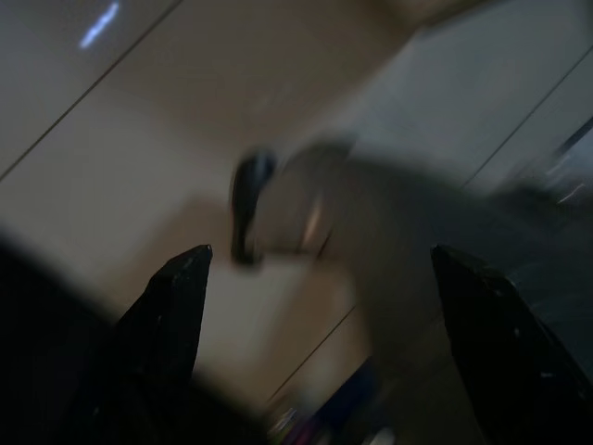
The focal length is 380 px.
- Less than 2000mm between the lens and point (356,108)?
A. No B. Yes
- B
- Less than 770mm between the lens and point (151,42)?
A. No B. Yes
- B
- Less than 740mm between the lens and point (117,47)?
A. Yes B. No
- A
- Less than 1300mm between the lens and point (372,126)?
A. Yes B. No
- A
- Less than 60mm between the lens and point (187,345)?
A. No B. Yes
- A
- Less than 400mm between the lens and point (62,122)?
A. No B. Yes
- A
